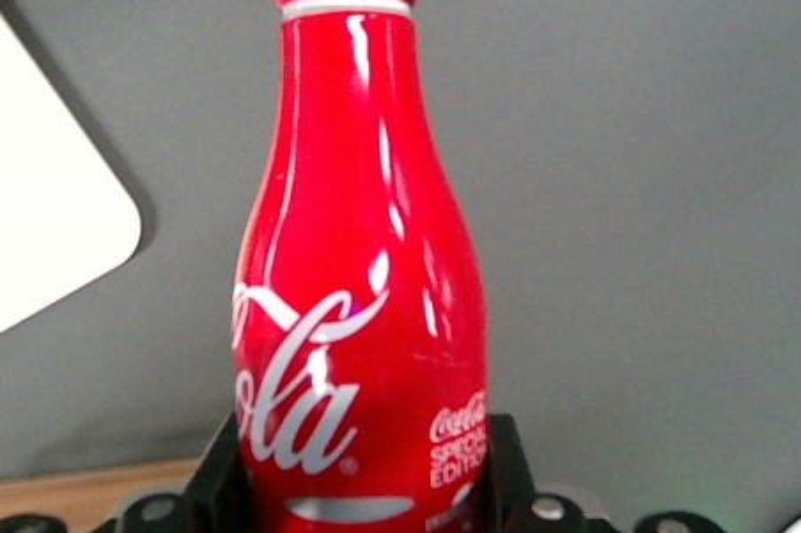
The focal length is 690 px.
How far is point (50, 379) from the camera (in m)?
0.522
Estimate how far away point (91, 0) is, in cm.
45.1
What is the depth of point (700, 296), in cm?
54.1
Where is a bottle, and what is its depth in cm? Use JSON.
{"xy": [358, 296], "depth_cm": 11.6}
